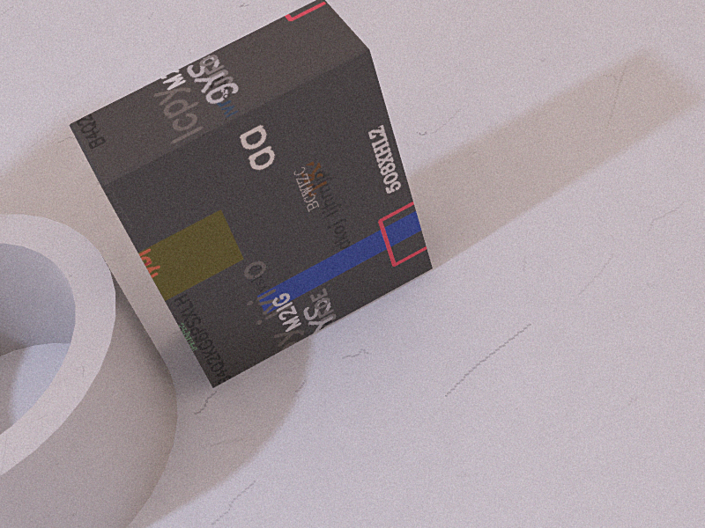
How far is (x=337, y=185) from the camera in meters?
0.329

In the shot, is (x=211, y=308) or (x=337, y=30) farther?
(x=211, y=308)

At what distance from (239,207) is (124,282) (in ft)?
0.299

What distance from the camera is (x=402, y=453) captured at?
329 mm

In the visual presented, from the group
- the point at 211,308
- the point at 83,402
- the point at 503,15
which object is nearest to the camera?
the point at 83,402

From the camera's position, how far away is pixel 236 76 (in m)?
0.310

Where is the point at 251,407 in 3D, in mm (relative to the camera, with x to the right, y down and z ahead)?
(-29, 41, 351)

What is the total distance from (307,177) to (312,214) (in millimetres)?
13

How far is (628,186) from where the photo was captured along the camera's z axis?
1.222 ft

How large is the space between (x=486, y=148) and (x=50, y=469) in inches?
6.86

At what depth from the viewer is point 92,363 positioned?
12.25 inches

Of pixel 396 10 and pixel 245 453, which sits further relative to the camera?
pixel 396 10

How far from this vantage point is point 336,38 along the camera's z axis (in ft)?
1.018

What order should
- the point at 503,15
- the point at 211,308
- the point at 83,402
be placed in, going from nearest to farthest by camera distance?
1. the point at 83,402
2. the point at 211,308
3. the point at 503,15

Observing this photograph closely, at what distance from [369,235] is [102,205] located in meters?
0.119

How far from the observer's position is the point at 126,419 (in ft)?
1.060

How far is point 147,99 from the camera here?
0.312m

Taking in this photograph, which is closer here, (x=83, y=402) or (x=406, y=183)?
(x=83, y=402)

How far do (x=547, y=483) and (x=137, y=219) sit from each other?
0.405ft

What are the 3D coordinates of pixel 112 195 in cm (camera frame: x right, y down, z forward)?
(-5.8, -1.7, 29.9)

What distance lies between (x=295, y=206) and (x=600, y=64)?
0.453 feet

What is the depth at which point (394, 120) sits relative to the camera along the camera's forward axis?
0.416m

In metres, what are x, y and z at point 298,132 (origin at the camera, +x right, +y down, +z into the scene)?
(-0.014, -0.033, 0.312)
